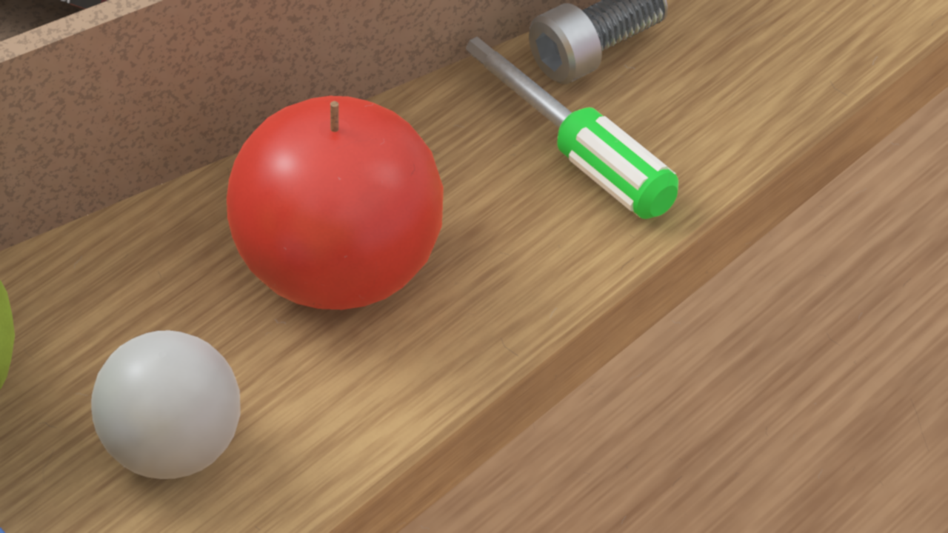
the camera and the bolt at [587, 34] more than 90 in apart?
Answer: No.
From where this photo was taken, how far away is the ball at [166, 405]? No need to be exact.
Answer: About 30 in.
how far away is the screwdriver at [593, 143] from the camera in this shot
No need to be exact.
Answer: About 35 in.
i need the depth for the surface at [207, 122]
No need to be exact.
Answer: About 35 in.
